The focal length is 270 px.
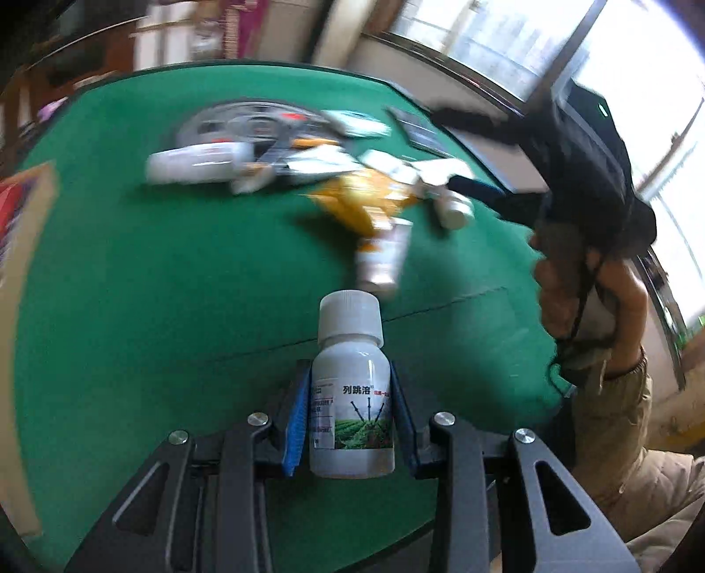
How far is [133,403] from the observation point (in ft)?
0.334

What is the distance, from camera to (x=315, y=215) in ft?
0.697

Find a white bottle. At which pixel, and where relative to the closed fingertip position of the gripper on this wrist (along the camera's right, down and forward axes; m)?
(350, 396), offset (0.000, 0.001, -0.038)

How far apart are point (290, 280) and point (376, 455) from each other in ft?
0.398

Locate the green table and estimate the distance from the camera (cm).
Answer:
(131,308), 12.6 cm

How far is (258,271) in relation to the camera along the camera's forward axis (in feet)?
0.557

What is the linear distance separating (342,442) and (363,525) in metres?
0.078

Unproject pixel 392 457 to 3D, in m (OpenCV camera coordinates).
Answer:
(0.016, 0.063, 0.092)

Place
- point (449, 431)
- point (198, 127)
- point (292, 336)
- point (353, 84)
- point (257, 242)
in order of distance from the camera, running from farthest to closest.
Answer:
point (353, 84) → point (198, 127) → point (257, 242) → point (292, 336) → point (449, 431)

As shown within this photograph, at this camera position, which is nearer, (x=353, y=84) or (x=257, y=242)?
(x=257, y=242)

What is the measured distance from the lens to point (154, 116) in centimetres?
22.9

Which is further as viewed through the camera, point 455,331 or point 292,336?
point 455,331

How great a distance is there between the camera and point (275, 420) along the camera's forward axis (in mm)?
76

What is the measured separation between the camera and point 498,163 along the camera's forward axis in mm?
1006

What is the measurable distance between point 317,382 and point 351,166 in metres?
0.233

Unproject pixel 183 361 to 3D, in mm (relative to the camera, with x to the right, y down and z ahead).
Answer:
(-92, 35, 125)

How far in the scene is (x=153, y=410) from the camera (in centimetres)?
10.6

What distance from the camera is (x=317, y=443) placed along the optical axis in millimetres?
88

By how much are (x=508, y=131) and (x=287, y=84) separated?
0.458m
